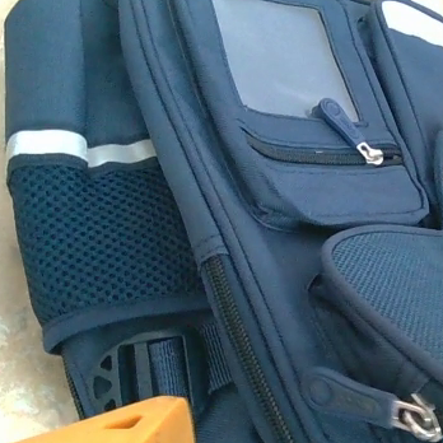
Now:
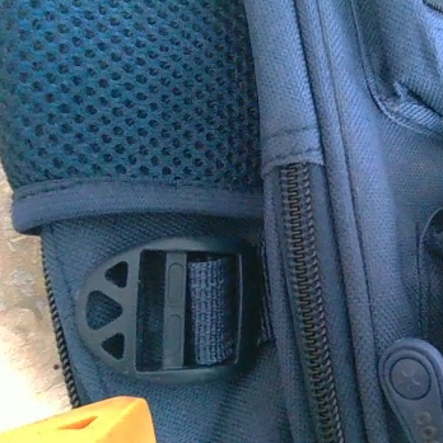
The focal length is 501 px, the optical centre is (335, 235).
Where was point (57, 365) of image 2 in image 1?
out of view
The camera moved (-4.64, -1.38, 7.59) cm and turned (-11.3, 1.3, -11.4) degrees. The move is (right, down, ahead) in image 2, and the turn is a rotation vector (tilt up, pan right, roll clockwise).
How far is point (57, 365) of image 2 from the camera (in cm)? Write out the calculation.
In image 1: out of view, so can't triangulate
Depth by eye ~ 13.8 cm
